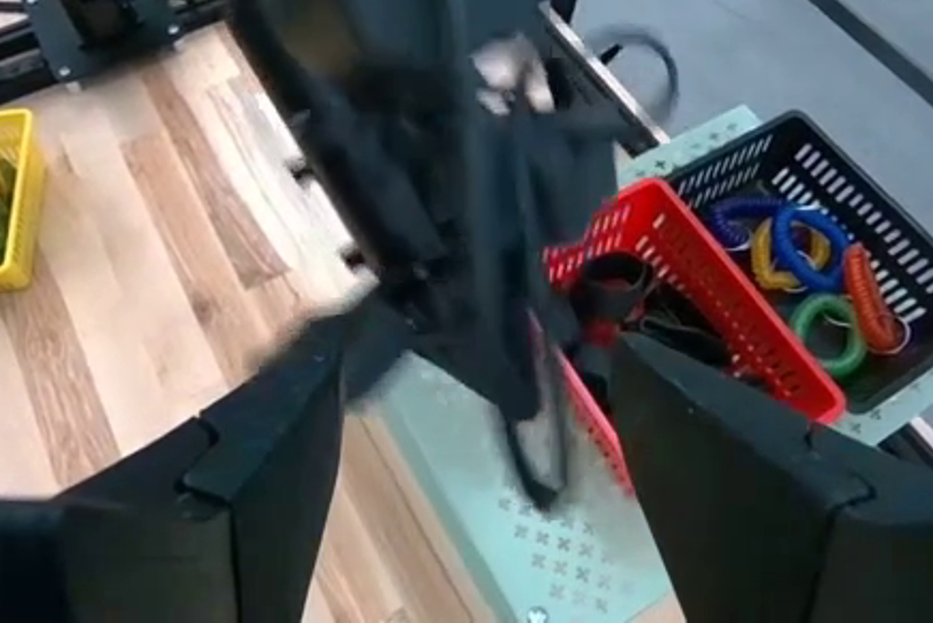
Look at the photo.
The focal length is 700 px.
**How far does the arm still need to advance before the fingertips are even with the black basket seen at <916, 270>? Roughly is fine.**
26 centimetres more.

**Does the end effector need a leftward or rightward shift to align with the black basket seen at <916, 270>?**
I'd say right.

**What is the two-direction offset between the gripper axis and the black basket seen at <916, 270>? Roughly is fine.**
It's 27 centimetres right and 10 centimetres down in the gripper's frame.

